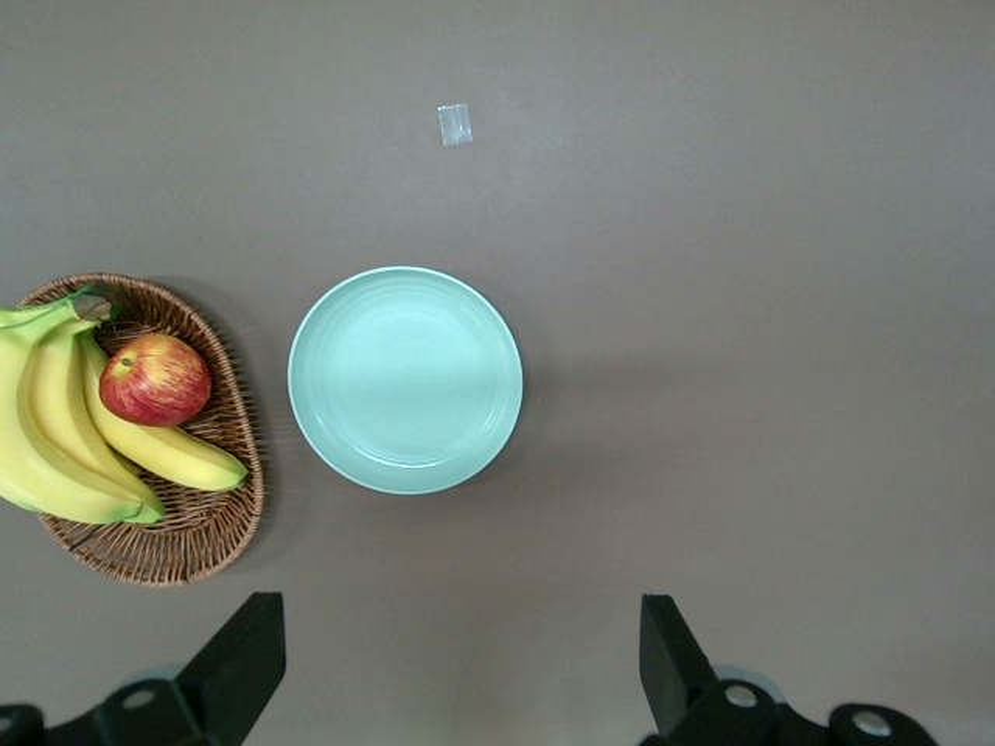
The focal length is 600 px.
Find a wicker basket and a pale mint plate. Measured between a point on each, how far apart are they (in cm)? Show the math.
Wicker basket: at (205, 529), depth: about 55.0 cm
Pale mint plate: at (406, 364), depth: about 52.6 cm
Gap in the image plane: about 24.1 cm
Depth gap = 55.0 - 52.6 = 2.4 cm
Straight-line distance = sqrt(gap in the image plane^2 + depth gap^2) = sqrt(24.1^2 + 2.4^2) = 24.2 cm
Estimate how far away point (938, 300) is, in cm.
51.9
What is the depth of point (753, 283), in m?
0.516
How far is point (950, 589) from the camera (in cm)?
57.7
